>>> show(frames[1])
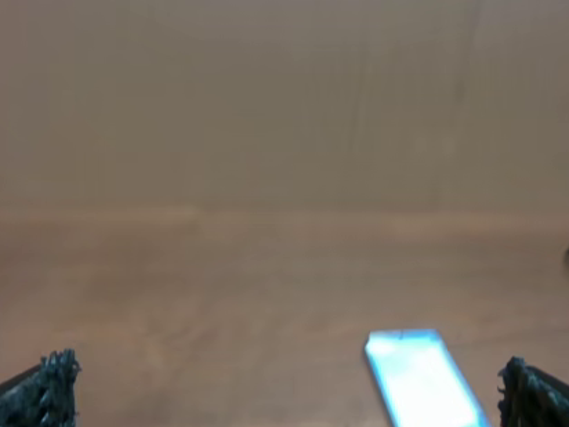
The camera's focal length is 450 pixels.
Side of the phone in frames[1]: right.
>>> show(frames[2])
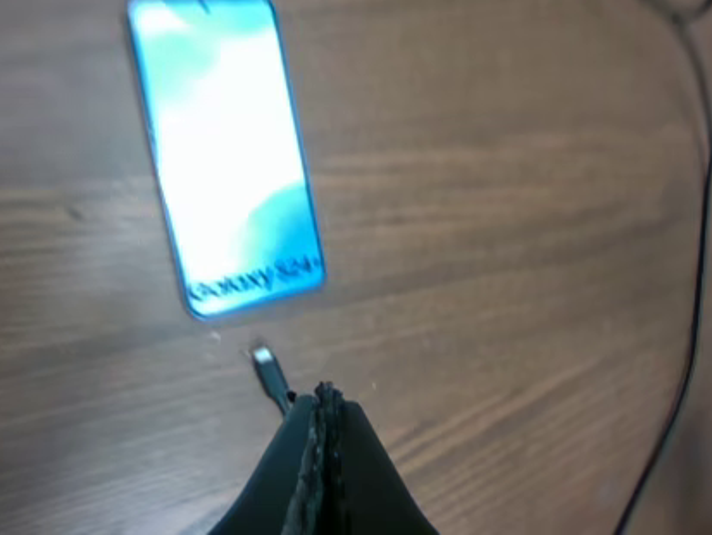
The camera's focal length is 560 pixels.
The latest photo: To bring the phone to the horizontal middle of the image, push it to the right.
